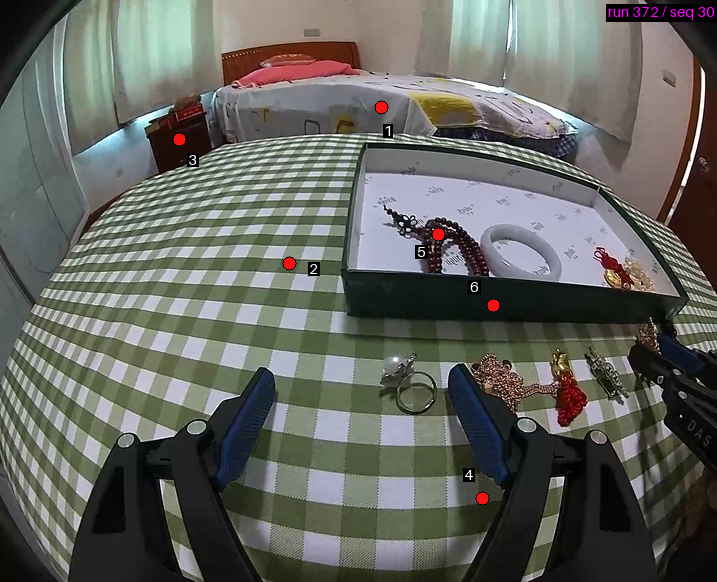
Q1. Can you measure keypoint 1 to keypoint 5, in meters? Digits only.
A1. 0.514

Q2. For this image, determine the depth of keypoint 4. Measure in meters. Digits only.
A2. 0.087

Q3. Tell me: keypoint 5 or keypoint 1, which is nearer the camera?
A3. keypoint 5

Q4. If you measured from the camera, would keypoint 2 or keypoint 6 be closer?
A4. keypoint 6

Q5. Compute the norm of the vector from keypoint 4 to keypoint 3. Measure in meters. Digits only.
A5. 2.230

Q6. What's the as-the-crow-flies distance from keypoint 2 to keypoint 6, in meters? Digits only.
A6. 0.133

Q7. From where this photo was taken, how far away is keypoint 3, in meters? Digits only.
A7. 1.371

